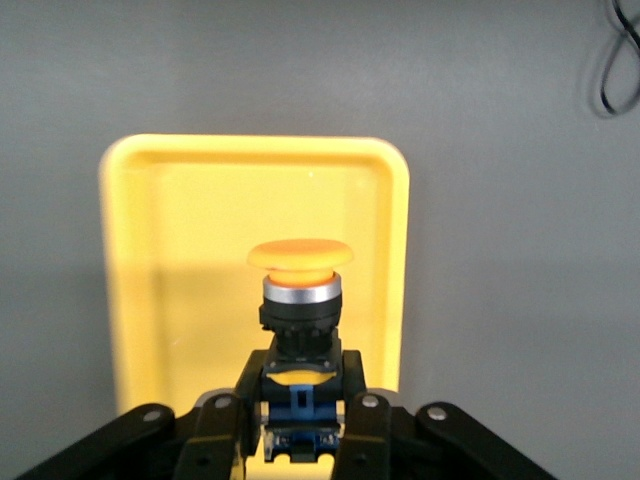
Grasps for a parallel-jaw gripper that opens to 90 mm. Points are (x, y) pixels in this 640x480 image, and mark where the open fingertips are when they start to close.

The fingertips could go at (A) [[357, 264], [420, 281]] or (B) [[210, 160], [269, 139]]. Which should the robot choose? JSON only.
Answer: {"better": "A", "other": "too_narrow"}

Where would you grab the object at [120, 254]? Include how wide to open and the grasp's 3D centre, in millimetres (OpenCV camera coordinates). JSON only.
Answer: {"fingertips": [[235, 180], [244, 117]], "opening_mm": 57, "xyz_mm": [-76, -84, 353]}

